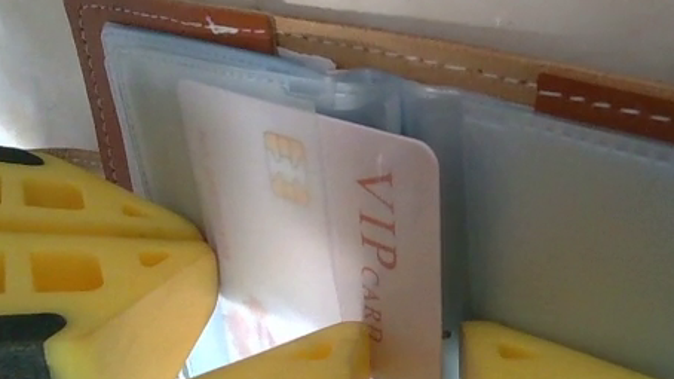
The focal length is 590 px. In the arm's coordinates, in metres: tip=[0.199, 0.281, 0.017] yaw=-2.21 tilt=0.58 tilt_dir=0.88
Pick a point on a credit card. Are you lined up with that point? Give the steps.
Credit card: at (324, 211)
Spot straight below the gripper: (416, 349)
Gap right in the picture: about -0.014 m
Gap up in the picture: about 0.023 m
Picture right, in the arm's axes = (cos(yaw), sin(yaw)) = (cos(-2.21), sin(-2.21)) = (-0.597, -0.803)
Picture up, in the arm's axes = (-sin(yaw), cos(yaw)) = (0.803, -0.597)
Move = gap right * picture right + gap up * picture up = -0.014 * (-0.597, -0.803) + 0.023 * (0.803, -0.597) = (0.027, -0.002) m
Goal = tip + move = (0.199, 0.281) + (0.027, -0.002) = (0.226, 0.279) m
Distance to move = sqrt(0.027^2 + (-0.002)^2) = 0.027 m
Lined up (within 0.02 m)? 0.027 >= 0.02, so no
